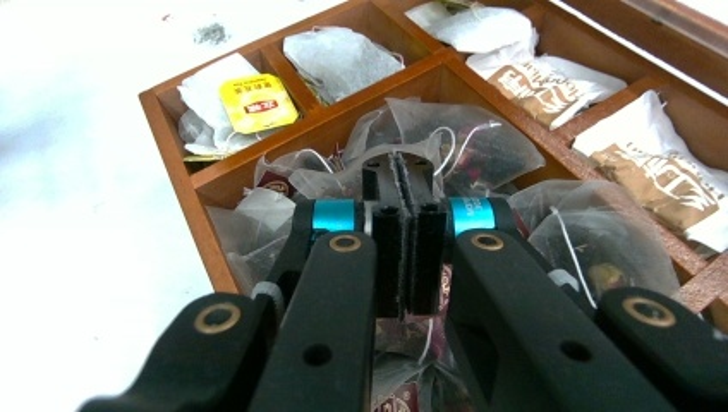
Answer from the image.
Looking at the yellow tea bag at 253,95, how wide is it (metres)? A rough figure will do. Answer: Approx. 0.03 metres
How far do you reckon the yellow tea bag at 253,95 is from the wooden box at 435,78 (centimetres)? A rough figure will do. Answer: Approx. 8 centimetres
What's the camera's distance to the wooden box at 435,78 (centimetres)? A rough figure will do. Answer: Approx. 17 centimetres
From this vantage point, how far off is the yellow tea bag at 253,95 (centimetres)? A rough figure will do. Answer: Approx. 17 centimetres
